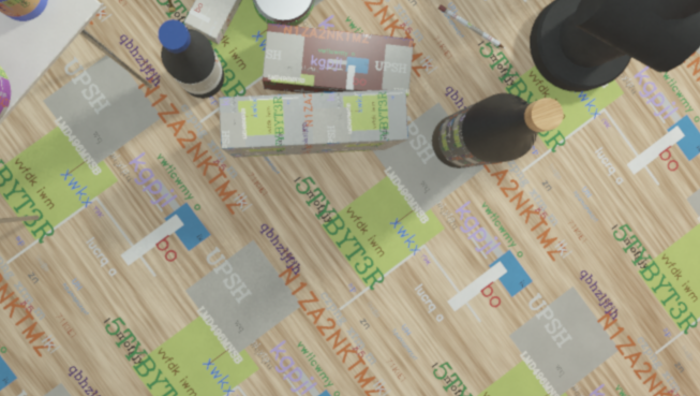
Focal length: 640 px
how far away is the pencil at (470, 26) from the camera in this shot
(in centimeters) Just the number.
88.9
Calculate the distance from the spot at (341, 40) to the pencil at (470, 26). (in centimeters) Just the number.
19.8
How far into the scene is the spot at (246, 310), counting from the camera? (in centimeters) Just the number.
86.6
